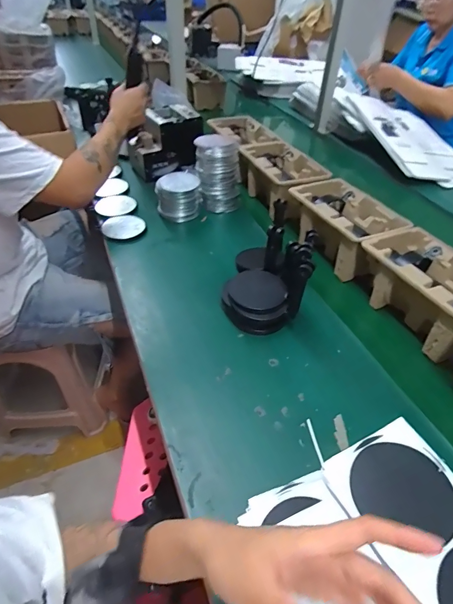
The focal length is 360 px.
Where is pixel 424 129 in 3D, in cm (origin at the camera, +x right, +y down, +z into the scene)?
(67.7, -58.8, 125.9)

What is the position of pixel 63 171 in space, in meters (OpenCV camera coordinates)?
(-0.333, -0.266, 0.751)

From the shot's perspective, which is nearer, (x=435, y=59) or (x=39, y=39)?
(x=435, y=59)

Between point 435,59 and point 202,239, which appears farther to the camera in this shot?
point 435,59

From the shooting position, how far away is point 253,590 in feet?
0.718

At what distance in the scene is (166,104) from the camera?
106.5cm

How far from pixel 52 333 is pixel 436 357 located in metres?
0.831

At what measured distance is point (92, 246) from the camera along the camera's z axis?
3.958 ft

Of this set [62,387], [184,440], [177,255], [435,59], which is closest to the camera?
[184,440]

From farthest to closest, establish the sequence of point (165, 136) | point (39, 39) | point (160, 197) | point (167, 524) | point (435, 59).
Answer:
point (39, 39) > point (435, 59) > point (165, 136) > point (160, 197) > point (167, 524)

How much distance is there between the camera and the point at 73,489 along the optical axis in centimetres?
115.5

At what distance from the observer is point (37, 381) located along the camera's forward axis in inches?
58.20

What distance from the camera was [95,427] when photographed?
1.236m

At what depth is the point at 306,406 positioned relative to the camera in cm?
51.3

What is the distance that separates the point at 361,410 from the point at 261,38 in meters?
2.326

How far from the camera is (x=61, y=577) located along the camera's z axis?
0.345 meters

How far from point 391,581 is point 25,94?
79.59 inches

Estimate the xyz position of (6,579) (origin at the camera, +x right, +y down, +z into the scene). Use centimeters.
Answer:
(-17.5, 22.1, 28.4)

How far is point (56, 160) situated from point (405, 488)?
2.604ft

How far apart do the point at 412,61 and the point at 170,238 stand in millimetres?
1479

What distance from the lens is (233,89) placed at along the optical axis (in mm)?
1978

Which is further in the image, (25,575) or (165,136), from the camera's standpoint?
(165,136)

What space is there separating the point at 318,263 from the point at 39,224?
927mm
